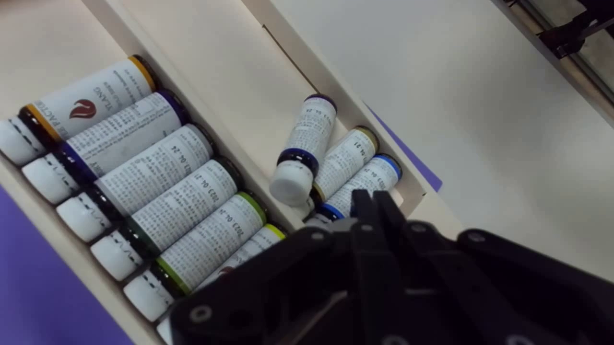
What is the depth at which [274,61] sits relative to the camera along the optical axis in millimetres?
247

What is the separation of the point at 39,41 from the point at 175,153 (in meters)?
0.10

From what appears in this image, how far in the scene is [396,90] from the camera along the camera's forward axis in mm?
289

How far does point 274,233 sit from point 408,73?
0.625ft

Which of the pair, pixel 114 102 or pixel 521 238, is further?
pixel 521 238

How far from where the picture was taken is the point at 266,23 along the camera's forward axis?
0.24m

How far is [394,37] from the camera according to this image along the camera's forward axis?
30.4 cm

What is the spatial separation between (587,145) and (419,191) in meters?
0.26

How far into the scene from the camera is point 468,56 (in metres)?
0.34

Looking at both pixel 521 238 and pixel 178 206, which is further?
pixel 521 238

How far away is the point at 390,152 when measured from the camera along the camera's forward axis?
0.774 feet

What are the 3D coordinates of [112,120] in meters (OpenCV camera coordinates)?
(-0.100, -0.027, 0.178)

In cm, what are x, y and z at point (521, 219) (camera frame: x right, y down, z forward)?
(18.5, 3.9, 30.6)

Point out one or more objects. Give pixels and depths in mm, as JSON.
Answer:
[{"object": "blue-banded bottle", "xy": [367, 179], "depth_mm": 224}, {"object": "gold-banded bottle", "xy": [348, 158], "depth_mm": 221}, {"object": "dark-blue-banded bottle", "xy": [311, 132], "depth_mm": 204}]

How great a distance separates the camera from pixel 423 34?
31.9cm

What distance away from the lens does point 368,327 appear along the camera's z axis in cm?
7.2

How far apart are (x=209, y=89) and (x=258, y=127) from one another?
3.8 centimetres

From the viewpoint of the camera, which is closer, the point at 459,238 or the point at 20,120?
the point at 459,238
